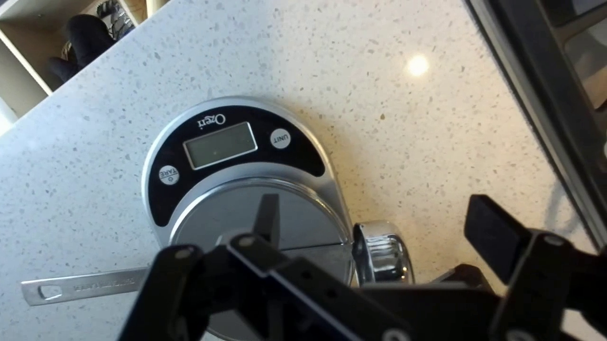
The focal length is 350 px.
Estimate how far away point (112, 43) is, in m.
0.866
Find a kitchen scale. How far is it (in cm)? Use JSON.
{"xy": [261, 171], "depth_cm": 26.5}
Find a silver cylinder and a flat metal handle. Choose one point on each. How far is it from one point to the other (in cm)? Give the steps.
Silver cylinder: at (388, 253), depth ≈ 20.3 cm
Flat metal handle: at (90, 286), depth ≈ 26.9 cm
Difference in the image plane ≈ 21.8 cm
Depth difference = 26.9 − 20.3 = 6.6 cm
Straight-line distance = √(difference in the image plane² + depth difference²) = √(21.8² + 6.6²) = 22.8 cm
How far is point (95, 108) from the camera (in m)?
0.276
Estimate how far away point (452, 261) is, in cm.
31.4
